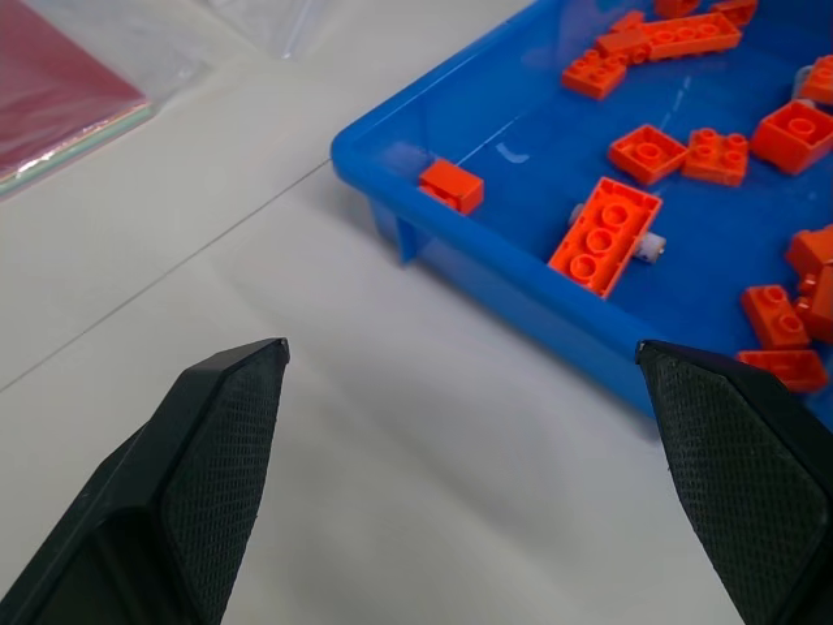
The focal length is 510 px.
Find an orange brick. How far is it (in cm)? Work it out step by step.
Position in the image: (778, 328)
Edge pixels: (758, 286), (789, 348)
Span in the image = √((789 − 758)² + (348 − 286)²) = 69 px
Physical span ≈ 3.0 cm
Depth = focal length × physical span / span in the image = 510 × 3.0 / 69 = 22.2 cm
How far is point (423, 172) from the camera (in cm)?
27.7
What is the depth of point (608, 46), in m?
0.329
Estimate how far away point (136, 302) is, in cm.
26.5
